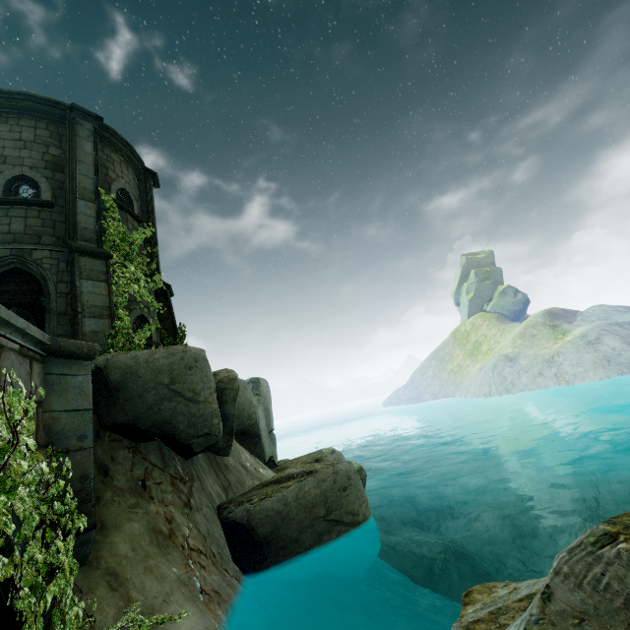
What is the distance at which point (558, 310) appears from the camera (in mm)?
38562

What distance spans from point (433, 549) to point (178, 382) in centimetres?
1773

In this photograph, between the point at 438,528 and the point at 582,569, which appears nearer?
the point at 582,569

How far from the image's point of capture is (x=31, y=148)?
33.2 feet

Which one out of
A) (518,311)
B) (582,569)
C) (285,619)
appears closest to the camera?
(582,569)

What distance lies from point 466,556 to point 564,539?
5.79 meters

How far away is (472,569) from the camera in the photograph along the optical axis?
16516 millimetres

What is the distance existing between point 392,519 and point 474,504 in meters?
6.20

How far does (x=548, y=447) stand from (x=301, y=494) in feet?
76.1

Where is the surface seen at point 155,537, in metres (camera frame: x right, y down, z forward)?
(-3.02, 4.21, 5.95)

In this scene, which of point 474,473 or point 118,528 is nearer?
point 118,528

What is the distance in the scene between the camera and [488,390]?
3378cm

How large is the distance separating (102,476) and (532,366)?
1404 inches

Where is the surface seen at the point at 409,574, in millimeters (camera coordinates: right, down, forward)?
(4684, 12924, 15695)

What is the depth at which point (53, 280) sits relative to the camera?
8875mm

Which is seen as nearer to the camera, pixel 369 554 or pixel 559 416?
pixel 369 554

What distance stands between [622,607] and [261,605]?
704cm

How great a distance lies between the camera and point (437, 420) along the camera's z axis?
147ft

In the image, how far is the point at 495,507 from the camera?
2177cm

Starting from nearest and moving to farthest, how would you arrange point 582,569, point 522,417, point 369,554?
1. point 582,569
2. point 369,554
3. point 522,417

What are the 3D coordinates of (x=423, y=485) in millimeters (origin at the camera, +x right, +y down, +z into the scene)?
(9313, 14622, 26969)

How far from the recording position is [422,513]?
24.7 meters

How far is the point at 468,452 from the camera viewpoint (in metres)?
29.2
